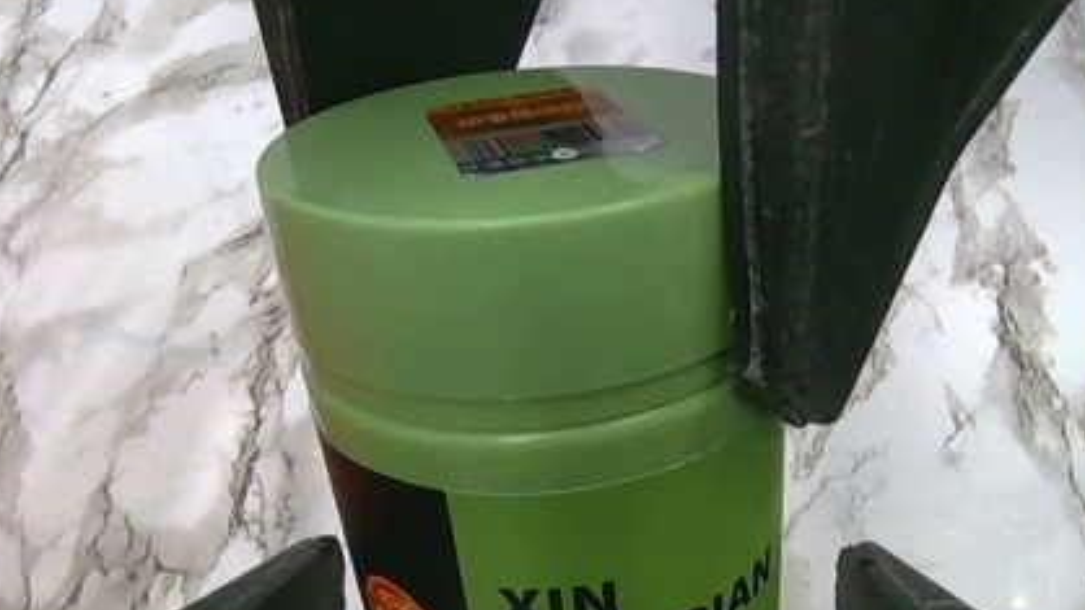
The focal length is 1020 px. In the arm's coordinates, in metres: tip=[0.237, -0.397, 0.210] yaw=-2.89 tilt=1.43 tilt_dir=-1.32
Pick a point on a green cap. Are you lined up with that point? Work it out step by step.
Green cap: at (504, 234)
Going straight down, the gripper lands at: (586, 571)
Gap right in the image ≈ -0.004 m
Gap up in the image ≈ -0.010 m, ignoring height (the point only appears above the landing spot because of the viewpoint)
Image right, in the arm's axes = (cos(yaw), sin(yaw)) = (cos(-2.89), sin(-2.89)) = (-0.969, -0.249)
Image up, in the arm's axes = (-sin(yaw), cos(yaw)) = (0.249, -0.969)
Move = gap right * image right + gap up * image up = -0.004 * (-0.969, -0.249) + (-0.010) * (0.249, -0.969) = (0.001, 0.011) m
Goal = tip + move = (0.237, -0.397) + (0.001, 0.011) = (0.238, -0.386) m
Length of the move = sqrt(0.001^2 + 0.011^2) = 0.011 m
Lined up (within 0.02 m)? 0.011 < 0.02, so yes
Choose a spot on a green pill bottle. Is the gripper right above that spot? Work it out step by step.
Green pill bottle: at (556, 468)
Going straight down, the gripper lands at: (586, 571)
Gap right in the image ≈ -0.001 m
Gap up in the image ≈ -0.019 m, ignoring height (the point only appears above the landing spot because of the viewpoint)
Image right, in the arm's axes = (cos(yaw), sin(yaw)) = (cos(-2.89), sin(-2.89)) = (-0.969, -0.249)
Image up, in the arm's axes = (-sin(yaw), cos(yaw)) = (0.249, -0.969)
Move = gap right * image right + gap up * image up = -0.001 * (-0.969, -0.249) + (-0.019) * (0.249, -0.969) = (-0.004, 0.019) m
Goal = tip + move = (0.237, -0.397) + (-0.004, 0.019) = (0.233, -0.378) m
Length of the move = sqrt((-0.004)^2 + 0.019^2) = 0.019 m
Lined up (within 0.02 m)? 0.019 < 0.02, so yes
